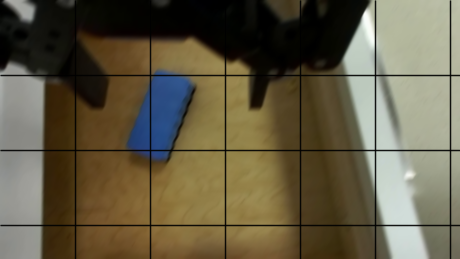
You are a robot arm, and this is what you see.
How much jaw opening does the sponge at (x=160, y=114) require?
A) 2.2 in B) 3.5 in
A) 2.2 in
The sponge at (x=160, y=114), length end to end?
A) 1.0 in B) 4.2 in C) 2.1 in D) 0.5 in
B) 4.2 in
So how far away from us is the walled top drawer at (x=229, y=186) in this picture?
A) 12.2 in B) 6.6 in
A) 12.2 in
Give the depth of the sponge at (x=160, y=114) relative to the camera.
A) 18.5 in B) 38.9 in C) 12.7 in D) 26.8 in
C) 12.7 in
